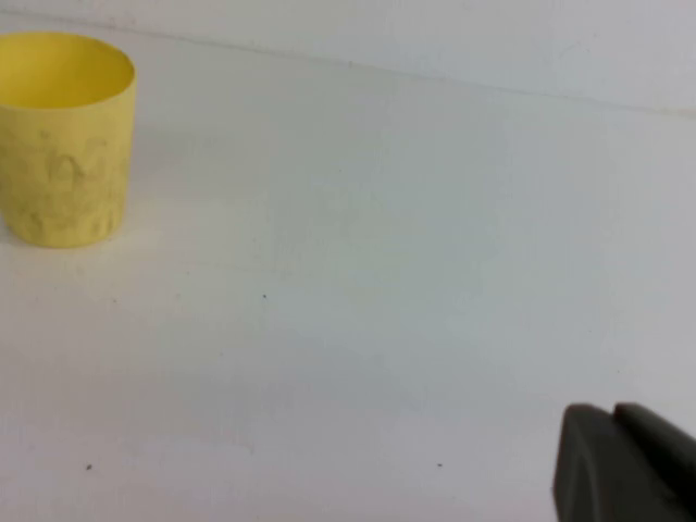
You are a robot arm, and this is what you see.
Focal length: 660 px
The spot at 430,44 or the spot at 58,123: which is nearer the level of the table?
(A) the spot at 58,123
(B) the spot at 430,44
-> (B)
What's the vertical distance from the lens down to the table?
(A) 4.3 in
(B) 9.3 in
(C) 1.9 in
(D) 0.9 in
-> (B)
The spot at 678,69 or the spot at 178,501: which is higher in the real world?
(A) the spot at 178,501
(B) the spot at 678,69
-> (B)
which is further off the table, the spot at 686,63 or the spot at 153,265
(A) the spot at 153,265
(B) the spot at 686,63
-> (B)
